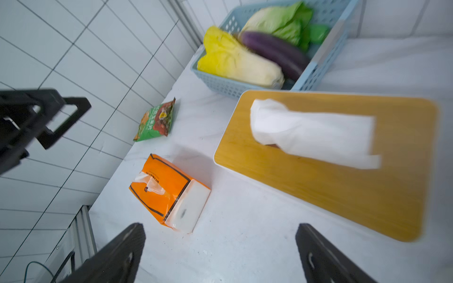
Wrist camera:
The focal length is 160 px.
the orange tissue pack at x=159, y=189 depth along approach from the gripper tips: 16cm
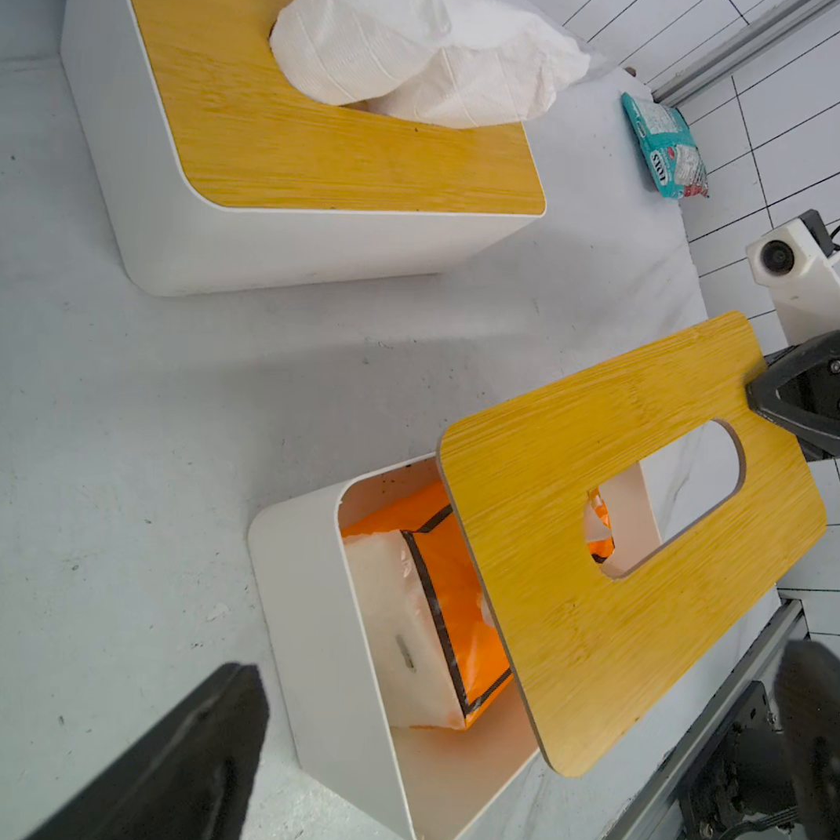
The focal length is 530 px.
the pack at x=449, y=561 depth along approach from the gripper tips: 11cm
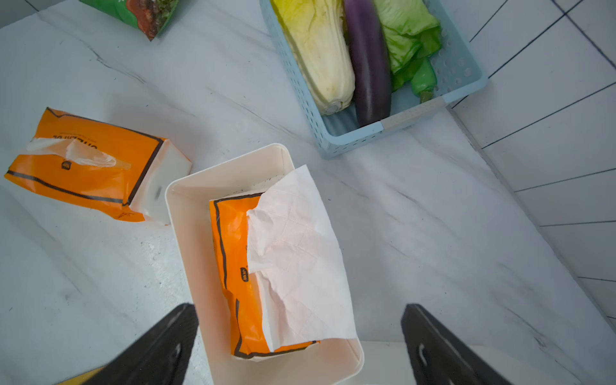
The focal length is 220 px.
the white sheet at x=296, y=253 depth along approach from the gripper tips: 9cm
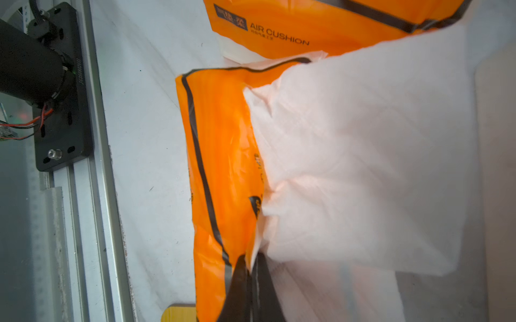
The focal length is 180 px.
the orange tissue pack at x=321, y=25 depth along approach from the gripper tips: 6cm
